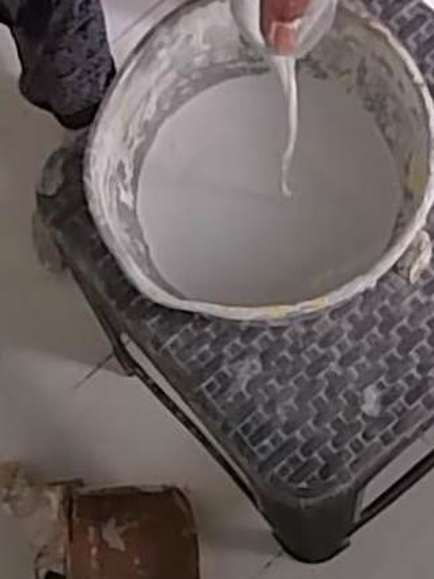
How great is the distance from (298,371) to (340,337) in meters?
0.033

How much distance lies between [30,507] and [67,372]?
18.3cm

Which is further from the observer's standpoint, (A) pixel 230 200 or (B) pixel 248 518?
(B) pixel 248 518

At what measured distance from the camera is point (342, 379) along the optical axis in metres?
0.517

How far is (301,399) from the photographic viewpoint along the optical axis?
515 millimetres

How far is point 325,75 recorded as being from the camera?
558 mm

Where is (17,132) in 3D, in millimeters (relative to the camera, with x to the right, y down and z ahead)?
(-244, -189, 1126)

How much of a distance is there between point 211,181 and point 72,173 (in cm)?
8.8

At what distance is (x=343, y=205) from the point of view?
21.47 inches

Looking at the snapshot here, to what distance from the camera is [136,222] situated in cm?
54.2

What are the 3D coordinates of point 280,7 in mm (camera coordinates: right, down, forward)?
(31, -130, 421)

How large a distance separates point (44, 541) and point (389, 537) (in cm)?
37.3

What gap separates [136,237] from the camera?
53.9cm

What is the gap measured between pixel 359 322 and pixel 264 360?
0.207 feet

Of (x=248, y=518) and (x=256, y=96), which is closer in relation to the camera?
(x=256, y=96)

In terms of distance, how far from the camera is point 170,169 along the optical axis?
56.1 centimetres

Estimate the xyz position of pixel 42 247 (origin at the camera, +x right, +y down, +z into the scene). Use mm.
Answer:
(-203, -47, 1055)

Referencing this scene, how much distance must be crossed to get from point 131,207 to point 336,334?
5.80 inches

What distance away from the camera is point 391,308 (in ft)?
1.731

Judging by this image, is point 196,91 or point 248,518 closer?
point 196,91

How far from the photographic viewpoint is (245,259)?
0.547 metres
